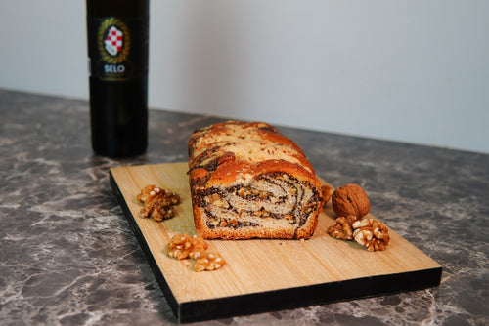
the bottle label near column 117, row 48-the walnut kernel near column 157, row 203 closer to camera ... the walnut kernel
line length the walnut kernel near column 157, row 203 to the whole walnut near column 350, row 201 ... 0.177 m
the walnut roll loaf near column 251, row 183 aperture needed ... 0.104 m
the whole walnut near column 350, row 201 depth ... 0.781 m
